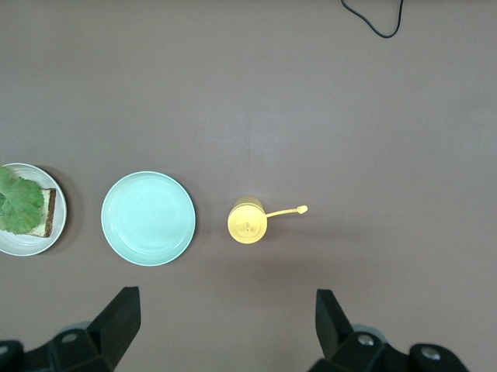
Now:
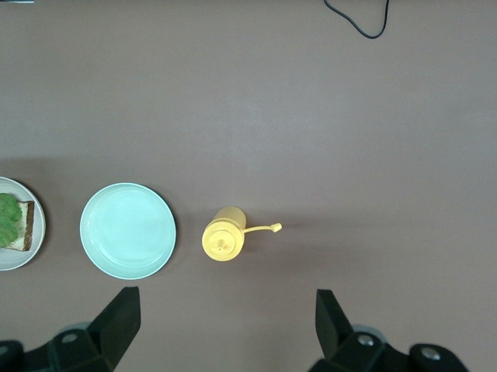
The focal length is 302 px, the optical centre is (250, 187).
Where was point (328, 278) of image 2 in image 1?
[342, 267]
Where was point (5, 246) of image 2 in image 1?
[26, 231]
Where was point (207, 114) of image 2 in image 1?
[228, 106]
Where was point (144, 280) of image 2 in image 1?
[162, 267]
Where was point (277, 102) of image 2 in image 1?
[295, 96]
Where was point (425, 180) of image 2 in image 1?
[435, 174]
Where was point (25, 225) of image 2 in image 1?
[46, 212]
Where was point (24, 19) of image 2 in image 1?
[52, 13]
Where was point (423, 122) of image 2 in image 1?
[434, 118]
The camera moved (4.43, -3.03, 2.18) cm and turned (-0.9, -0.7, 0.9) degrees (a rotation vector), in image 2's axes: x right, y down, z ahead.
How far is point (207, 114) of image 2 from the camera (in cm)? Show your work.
Same point in image 1: (228, 106)
Lens distortion: small
With the camera's turn undone = (228, 106) rotated by (0.9, 0.7, -0.9) degrees = (230, 101)
Shift in x = 230 − 207 = 23 px
Pixels from centre = 230 − 250 = -20 px
Depth = (focal length × move right − pixels from centre × move ahead) ÷ shift = (302 × 4.43 − (-20) × 2.18) ÷ 23 = (1337.86 − (-43.6)) ÷ 23 = 1381.46 ÷ 23 = 60.1 cm
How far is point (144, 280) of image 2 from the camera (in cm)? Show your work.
Same point in image 1: (162, 267)
Lens distortion: small
With the camera's turn undone = (162, 267) rotated by (0.9, 0.7, -0.9) degrees = (168, 263)
Shift in x = 168 − 144 = 24 px
Pixels from centre = 168 − 250 = -82 px
Depth = (focal length × move right − pixels from centre × move ahead) ÷ shift = (302 × 4.43 − (-82) × 2.18) ÷ 24 = (1337.86 − (-178.76)) ÷ 24 = 1516.62 ÷ 24 = 63.2 cm
